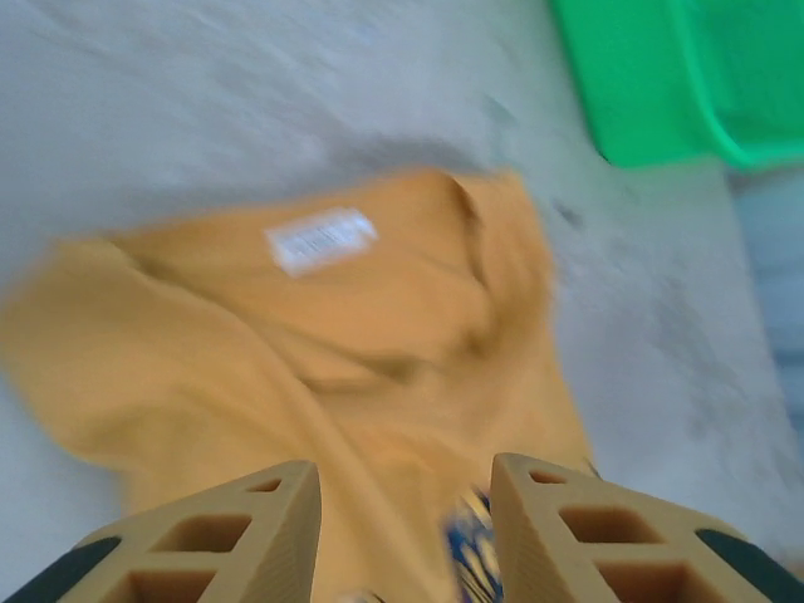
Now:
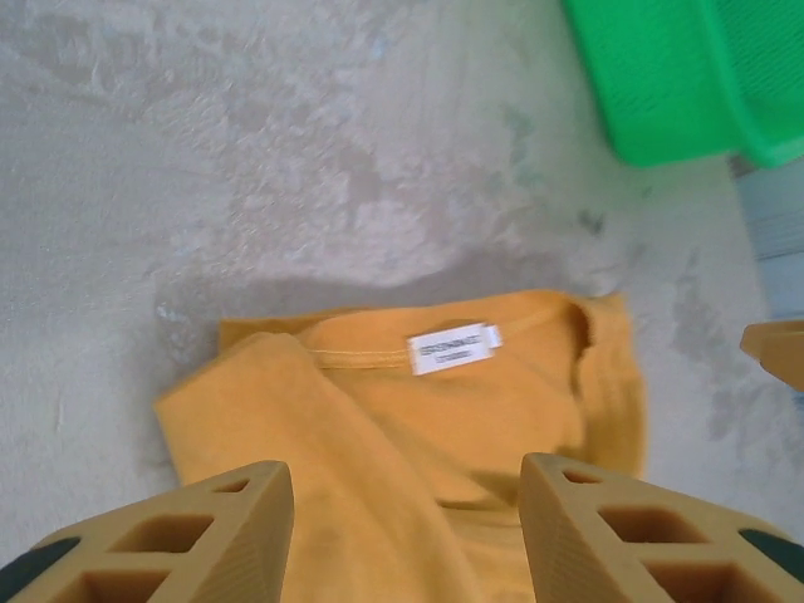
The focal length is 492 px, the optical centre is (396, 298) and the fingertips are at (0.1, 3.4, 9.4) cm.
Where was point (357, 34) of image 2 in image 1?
[348, 24]
